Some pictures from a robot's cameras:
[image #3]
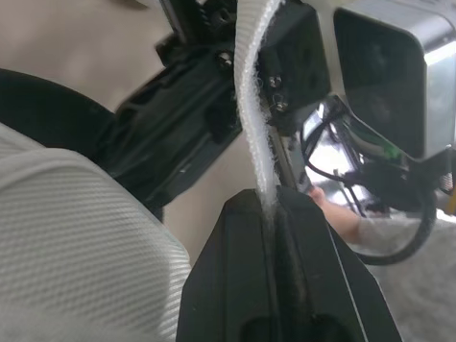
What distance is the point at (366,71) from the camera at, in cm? I'd estimate 11.4 centimetres.
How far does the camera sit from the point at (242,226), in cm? Close to 7.2 centimetres.
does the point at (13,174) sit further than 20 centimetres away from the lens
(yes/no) No
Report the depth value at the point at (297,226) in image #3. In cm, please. Roughly 7.0 centimetres.
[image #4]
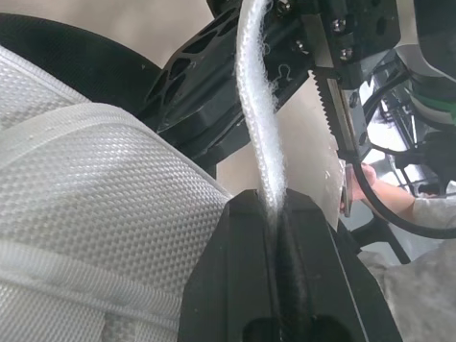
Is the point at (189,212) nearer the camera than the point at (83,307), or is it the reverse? The point at (83,307) is in front.
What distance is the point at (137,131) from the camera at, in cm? 9.3 centimetres from the camera.
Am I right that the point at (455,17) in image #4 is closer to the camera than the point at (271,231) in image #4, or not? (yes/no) No
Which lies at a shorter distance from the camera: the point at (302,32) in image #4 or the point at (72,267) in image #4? That would be the point at (72,267) in image #4.
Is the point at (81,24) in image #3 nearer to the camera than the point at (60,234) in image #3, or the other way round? The point at (60,234) in image #3 is closest.
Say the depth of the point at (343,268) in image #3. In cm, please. Maybe 6.2 centimetres.
